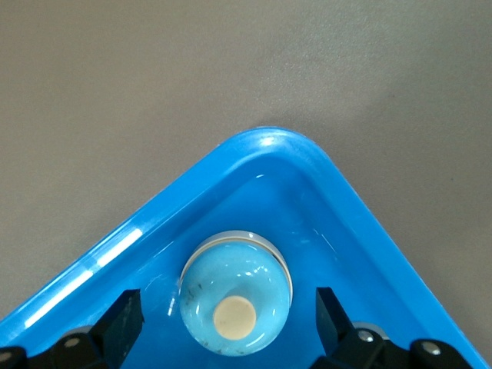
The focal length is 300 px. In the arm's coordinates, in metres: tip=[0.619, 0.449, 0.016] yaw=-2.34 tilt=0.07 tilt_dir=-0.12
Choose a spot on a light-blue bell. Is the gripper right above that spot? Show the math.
Light-blue bell: at (234, 304)
Where the gripper would land: (228, 294)
Gap right in the picture ≈ 0.006 m
Gap up in the picture ≈ 0.007 m, after correcting for the viewing angle (in raw pixels, the point is below the landing spot)
Picture right, in the arm's axes = (cos(yaw), sin(yaw)) = (cos(-2.34), sin(-2.34)) = (-0.696, -0.718)
Picture up, in the arm's axes = (-sin(yaw), cos(yaw)) = (0.718, -0.696)
Move = gap right × picture right + gap up × picture up = 0.006 × (-0.696, -0.718) + 0.007 × (0.718, -0.696) = (0.001, -0.009) m
Target = tip + move = (0.619, 0.449) + (0.001, -0.009) = (0.620, 0.440) m
Distance to move = √(0.001² + (-0.009)²) = 0.009 m
Lined up (within 0.02 m)? 0.009 < 0.02, so yes
